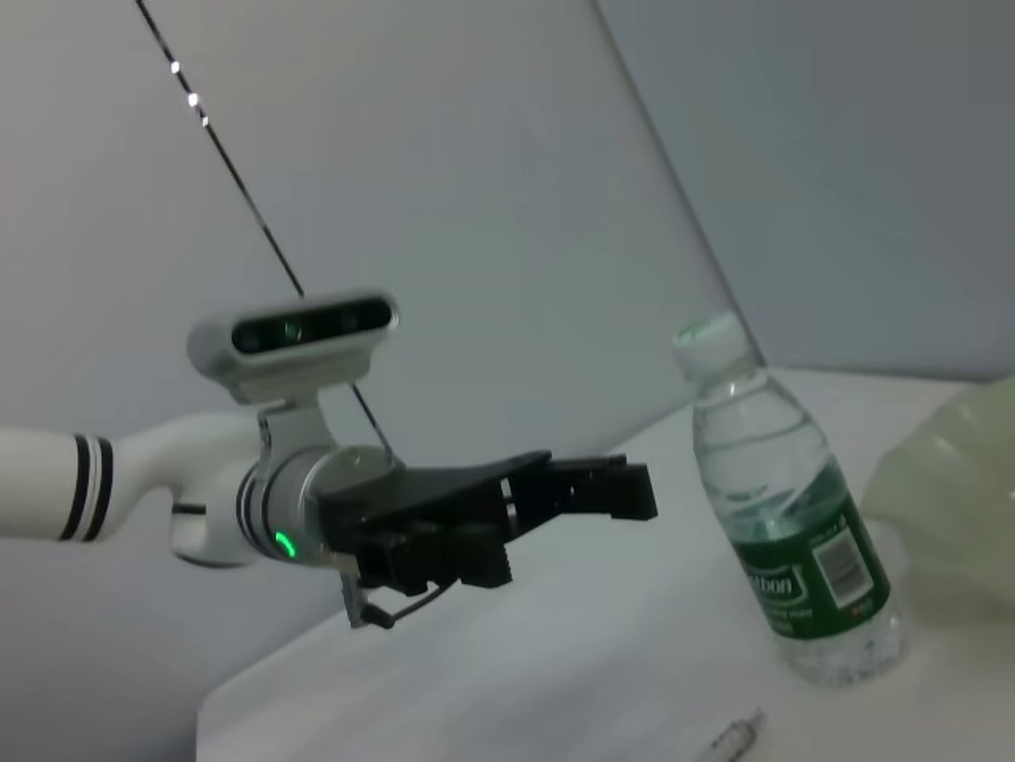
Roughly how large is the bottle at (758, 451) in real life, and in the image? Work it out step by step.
Actual size ≈ 17.8 cm
Edges: (697, 324), (867, 677)
Size in pixels = √((867 − 697)² + (677 − 324)²) = 392 px
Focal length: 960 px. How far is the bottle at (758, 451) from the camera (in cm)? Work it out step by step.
Depth = focal length × actual size ÷ size in pixels = 960 × 17.8 ÷ 392 = 43.6 cm
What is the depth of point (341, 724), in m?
0.64
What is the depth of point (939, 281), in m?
0.67
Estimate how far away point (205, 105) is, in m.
0.79
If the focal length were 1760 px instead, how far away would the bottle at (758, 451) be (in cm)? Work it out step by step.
Depth = focal length × actual size ÷ size in pixels = 1760 × 17.8 ÷ 392 = 79.9 cm
